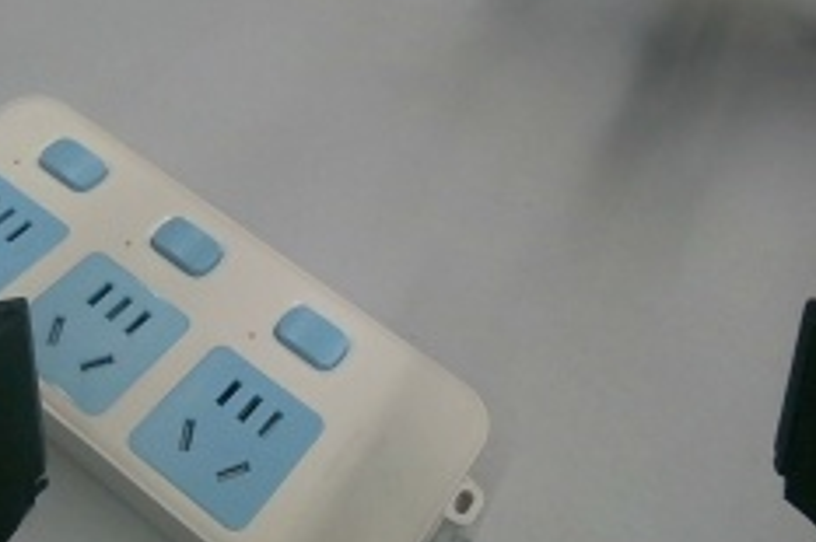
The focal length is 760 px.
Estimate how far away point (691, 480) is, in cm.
22.1
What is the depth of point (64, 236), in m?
0.202
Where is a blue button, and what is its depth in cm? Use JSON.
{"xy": [316, 340], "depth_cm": 19.4}
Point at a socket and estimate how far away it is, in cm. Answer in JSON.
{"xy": [229, 431], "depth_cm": 17.9}
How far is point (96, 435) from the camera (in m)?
0.174
